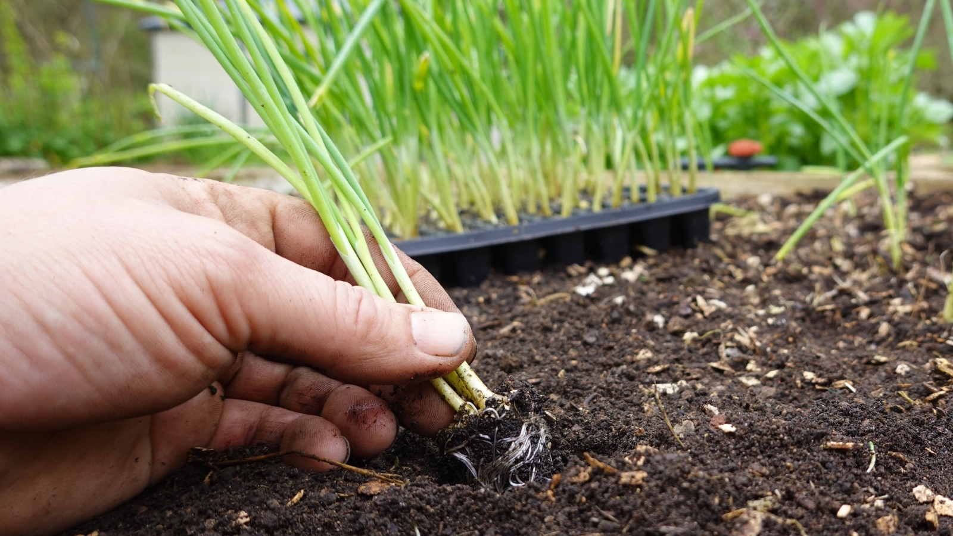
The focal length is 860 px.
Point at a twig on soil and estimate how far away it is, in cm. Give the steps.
Location: (317, 458)
Edges: (212, 464), (399, 475)
Size in pixels = √((399 − 212)² + (475 − 464)²) = 187 px
Actual size ≈ 4.9 cm
Depth = focal length × actual size ÷ size in pixels = 860 × 4.9 ÷ 187 = 22.5 cm
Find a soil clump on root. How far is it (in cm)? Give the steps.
Location: (503, 441)
Edges: (460, 479), (542, 411)
Size in pixels = √((542 − 460)² + (479 − 411)²) = 107 px
Actual size ≈ 2.8 cm
Depth = focal length × actual size ÷ size in pixels = 860 × 2.8 ÷ 107 = 22.5 cm
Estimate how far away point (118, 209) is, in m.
0.20
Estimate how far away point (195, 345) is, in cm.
20.2
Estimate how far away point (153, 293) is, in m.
0.19
